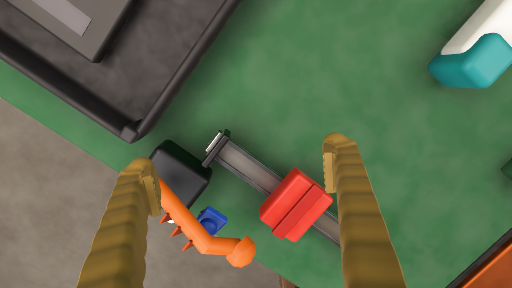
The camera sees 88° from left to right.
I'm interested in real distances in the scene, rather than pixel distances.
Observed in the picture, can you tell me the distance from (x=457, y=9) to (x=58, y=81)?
498mm

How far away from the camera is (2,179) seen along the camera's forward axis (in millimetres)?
1188

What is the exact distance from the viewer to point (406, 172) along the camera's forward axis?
0.395 metres

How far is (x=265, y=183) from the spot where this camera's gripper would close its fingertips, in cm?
14.2

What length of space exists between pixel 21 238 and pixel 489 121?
5.823 feet

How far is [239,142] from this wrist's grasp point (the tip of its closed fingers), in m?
0.140

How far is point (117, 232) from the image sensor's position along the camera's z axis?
123 mm

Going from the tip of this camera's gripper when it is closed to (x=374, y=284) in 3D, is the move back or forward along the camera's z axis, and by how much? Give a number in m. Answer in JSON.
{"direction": "back", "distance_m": 0.154}

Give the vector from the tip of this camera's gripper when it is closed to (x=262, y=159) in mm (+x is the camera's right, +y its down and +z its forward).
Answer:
(22, 3, 146)

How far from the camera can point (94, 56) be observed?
31.0 centimetres

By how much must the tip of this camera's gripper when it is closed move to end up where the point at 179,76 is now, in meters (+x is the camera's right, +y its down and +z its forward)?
(-0.072, -0.095, 0.063)

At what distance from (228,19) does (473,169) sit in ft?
1.359

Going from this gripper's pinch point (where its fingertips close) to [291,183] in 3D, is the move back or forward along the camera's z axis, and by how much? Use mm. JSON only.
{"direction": "forward", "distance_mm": 104}

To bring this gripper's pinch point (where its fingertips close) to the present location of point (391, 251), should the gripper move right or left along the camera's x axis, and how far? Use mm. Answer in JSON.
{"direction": "right", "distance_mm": 59}

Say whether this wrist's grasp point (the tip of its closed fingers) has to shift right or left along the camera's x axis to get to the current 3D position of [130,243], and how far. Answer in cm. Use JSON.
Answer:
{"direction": "left", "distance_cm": 4.3}

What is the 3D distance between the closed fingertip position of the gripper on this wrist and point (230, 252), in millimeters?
123

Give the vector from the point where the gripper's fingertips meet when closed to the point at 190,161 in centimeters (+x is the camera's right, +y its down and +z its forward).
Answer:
(-7.2, 0.3, 10.9)

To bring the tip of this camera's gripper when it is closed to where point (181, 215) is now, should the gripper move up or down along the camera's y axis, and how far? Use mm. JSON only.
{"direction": "down", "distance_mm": 58}

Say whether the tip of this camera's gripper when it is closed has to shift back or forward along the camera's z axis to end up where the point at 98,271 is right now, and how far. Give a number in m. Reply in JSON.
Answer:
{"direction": "back", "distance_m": 0.134}

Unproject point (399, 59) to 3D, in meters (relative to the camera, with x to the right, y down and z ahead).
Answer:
(0.190, -0.112, 0.351)
